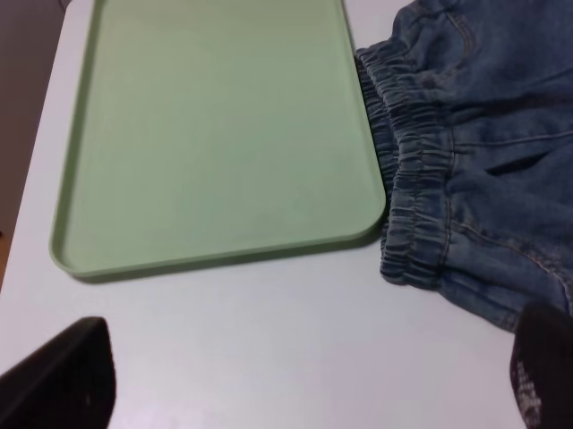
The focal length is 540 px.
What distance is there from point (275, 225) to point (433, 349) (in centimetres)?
15.1

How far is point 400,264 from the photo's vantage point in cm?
39.2

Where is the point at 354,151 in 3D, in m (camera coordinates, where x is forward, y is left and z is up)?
(0.470, -0.058, 0.053)

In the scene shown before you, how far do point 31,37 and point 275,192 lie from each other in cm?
43.9

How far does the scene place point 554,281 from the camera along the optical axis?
0.364 meters

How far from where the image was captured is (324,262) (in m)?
0.414

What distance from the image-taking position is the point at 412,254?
0.387 m

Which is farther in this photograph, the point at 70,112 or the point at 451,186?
the point at 70,112

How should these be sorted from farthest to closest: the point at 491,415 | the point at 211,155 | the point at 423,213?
the point at 211,155 → the point at 423,213 → the point at 491,415

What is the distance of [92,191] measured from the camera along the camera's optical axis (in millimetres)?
479

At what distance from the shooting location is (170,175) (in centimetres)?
47.9

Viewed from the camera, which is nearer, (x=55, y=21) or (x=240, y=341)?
(x=240, y=341)

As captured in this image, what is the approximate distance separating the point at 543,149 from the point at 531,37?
0.342 ft

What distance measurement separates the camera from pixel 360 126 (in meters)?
0.484

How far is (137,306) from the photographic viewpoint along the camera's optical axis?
412 millimetres

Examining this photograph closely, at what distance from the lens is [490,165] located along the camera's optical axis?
43.5cm

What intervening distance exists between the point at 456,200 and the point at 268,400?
20.2 centimetres

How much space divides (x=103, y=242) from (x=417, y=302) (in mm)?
253

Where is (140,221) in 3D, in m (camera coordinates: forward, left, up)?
(0.455, 0.122, -0.007)

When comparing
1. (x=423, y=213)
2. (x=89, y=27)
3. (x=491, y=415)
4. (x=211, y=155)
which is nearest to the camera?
(x=491, y=415)

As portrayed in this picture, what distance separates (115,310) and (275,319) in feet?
0.403

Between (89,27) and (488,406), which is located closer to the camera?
(488,406)

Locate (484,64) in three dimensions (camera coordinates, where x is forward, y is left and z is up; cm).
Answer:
(47.2, -17.0, 12.8)
